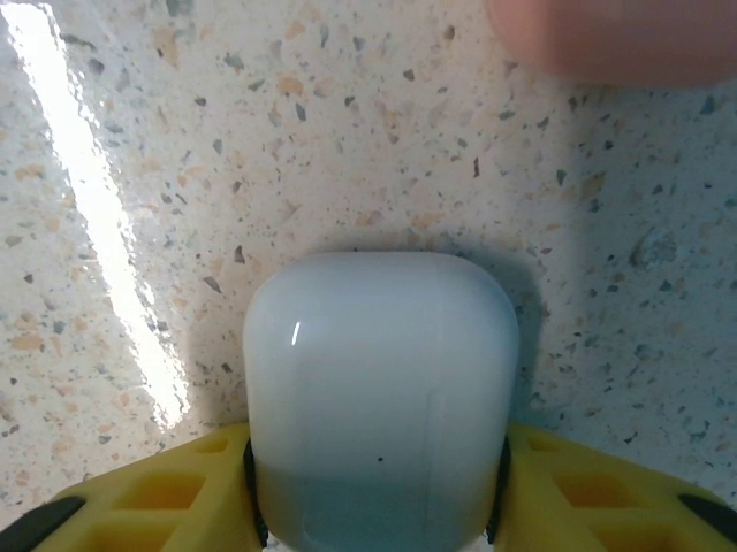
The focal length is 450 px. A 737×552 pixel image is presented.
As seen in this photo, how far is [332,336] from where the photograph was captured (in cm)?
6.6

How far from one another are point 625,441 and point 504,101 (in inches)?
3.05

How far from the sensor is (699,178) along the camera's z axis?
7.9cm

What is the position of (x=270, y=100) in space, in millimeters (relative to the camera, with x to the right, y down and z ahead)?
(-16, -29, 72)

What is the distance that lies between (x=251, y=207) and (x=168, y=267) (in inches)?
0.74

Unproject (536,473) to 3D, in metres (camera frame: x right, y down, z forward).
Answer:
(0.025, 0.030, 0.069)

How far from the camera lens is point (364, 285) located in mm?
68

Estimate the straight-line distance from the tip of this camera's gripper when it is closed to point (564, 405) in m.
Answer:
0.041

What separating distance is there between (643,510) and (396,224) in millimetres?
55

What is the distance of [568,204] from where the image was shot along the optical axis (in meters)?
0.080

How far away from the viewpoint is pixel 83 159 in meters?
0.073

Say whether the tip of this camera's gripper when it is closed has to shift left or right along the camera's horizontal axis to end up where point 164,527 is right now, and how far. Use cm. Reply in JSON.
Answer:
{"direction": "left", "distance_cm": 2.8}

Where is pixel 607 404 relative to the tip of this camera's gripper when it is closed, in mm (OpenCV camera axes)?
(49, -8, 2)

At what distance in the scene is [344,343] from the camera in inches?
2.61

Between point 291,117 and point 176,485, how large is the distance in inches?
2.42

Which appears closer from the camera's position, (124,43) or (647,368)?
(124,43)

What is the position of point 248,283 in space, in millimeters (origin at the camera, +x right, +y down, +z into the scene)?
(-22, 1, 82)

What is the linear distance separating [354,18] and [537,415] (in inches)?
3.26

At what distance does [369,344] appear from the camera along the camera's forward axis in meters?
0.066

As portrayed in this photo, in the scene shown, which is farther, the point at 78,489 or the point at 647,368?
the point at 647,368

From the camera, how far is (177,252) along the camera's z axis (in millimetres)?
79

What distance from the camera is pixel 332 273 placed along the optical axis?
6.9 cm

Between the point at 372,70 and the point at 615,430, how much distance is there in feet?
0.291
